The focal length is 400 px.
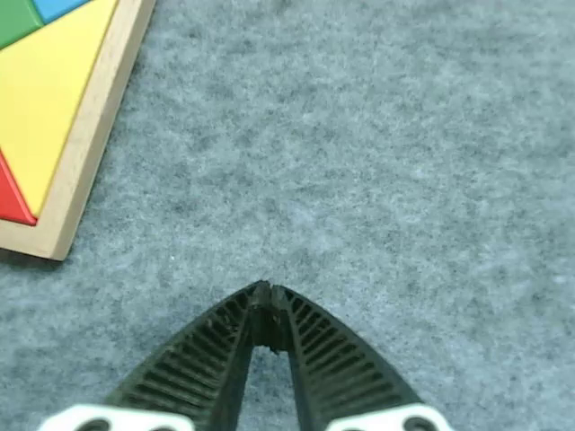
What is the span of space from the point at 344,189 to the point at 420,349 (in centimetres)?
6.1

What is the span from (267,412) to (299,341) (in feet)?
0.154

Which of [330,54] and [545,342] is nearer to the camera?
[545,342]

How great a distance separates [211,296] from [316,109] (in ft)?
0.261

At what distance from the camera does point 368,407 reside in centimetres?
8.0

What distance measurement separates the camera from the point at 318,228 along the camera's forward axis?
0.475 ft

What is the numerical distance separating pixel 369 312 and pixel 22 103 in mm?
146

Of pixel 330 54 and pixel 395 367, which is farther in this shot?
pixel 330 54

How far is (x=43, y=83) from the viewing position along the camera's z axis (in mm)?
151

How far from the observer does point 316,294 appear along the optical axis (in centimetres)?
14.0

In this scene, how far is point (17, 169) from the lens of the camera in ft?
0.472

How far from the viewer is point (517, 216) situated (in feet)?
0.469

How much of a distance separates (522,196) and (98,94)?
0.158 metres

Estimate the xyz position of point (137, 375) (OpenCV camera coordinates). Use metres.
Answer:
(-0.034, 0.034, 0.086)

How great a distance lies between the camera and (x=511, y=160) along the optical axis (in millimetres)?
147

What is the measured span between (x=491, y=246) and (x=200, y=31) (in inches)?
5.45

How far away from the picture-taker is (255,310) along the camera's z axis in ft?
0.367

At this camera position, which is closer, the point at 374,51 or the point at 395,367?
the point at 395,367

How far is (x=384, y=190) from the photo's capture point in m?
0.147

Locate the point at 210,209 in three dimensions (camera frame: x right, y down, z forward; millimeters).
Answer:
(-32, -2, 148)

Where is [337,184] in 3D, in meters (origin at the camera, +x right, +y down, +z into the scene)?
(0.014, -0.011, 0.148)
